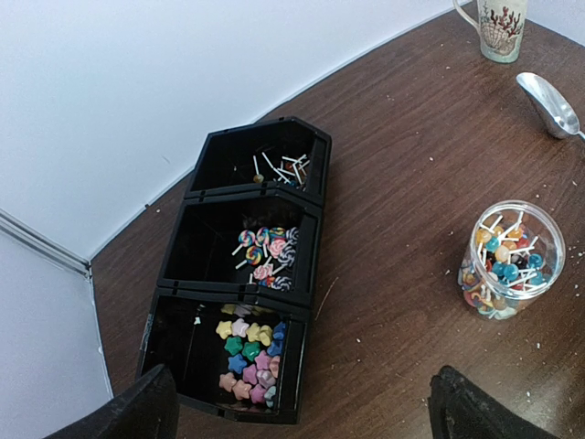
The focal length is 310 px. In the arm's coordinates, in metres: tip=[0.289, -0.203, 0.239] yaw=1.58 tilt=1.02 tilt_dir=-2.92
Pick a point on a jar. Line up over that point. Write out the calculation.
Jar: pixel (511, 259)
Where the gripper would land: (376, 394)
Offset right in the picture ≈ 0.144 m
Offset up in the picture ≈ 0.098 m
Picture right, in the arm's axes = (cos(yaw), sin(yaw)) = (cos(1.58), sin(1.58)) = (-0.009, 1.000)
Picture up, in the arm's axes = (-sin(yaw), cos(yaw)) = (-1.000, -0.009)
Move = offset right × picture right + offset up × picture up = 0.144 × (-0.009, 1.000) + 0.098 × (-1.000, -0.009) = (-0.099, 0.143) m
New position = tip + move = (0.289, -0.203) + (-0.099, 0.143) = (0.190, -0.060) m
Length of the move = √((-0.099)² + 0.143²) = 0.174 m
Lined up before the move (within 0.02 m)? 0.174 ≥ 0.02, so no
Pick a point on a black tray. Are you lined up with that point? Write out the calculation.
Black tray: pixel (174, 264)
Where the gripper would land: (376, 394)
Offset right in the picture ≈ -0.220 m
Offset up in the picture ≈ 0.146 m
Picture right, in the arm's axes = (cos(yaw), sin(yaw)) = (cos(1.58), sin(1.58)) = (-0.009, 1.000)
Picture up, in the arm's axes = (-sin(yaw), cos(yaw)) = (-1.000, -0.009)
Move = offset right × picture right + offset up × picture up = -0.220 × (-0.009, 1.000) + 0.146 × (-1.000, -0.009) = (-0.144, -0.221) m
New position = tip + move = (0.289, -0.203) + (-0.144, -0.221) = (0.145, -0.424) m
Length of the move = √((-0.144)² + (-0.221)²) = 0.264 m
Lined up (within 0.02 m)? 0.264 ≥ 0.02, so no
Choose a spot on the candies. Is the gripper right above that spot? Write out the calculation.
Candies: pixel (248, 353)
Where the gripper would land: (376, 394)
Offset right in the picture ≈ -0.139 m
Offset up in the picture ≈ 0.049 m
Picture right, in the arm's axes = (cos(yaw), sin(yaw)) = (cos(1.58), sin(1.58)) = (-0.009, 1.000)
Picture up, in the arm's axes = (-sin(yaw), cos(yaw)) = (-1.000, -0.009)
Move = offset right × picture right + offset up × picture up = -0.139 × (-0.009, 1.000) + 0.049 × (-1.000, -0.009) = (-0.048, -0.139) m
New position = tip + move = (0.289, -0.203) + (-0.048, -0.139) = (0.241, -0.342) m
Length of the move = √((-0.048)² + (-0.139)²) = 0.147 m
Lined up (within 0.02 m)? 0.147 ≥ 0.02, so no
